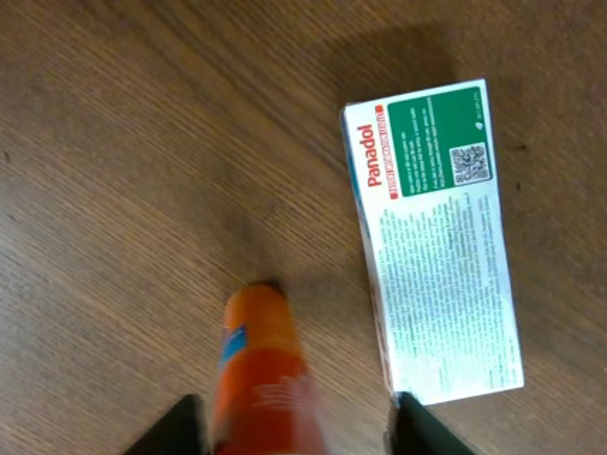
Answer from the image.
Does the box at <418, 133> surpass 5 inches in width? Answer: No
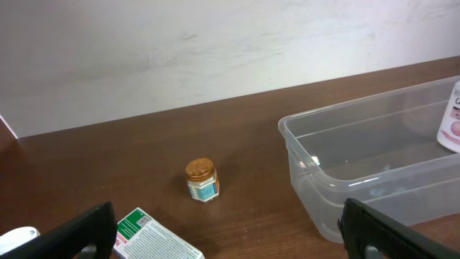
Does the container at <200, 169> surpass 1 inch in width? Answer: Yes
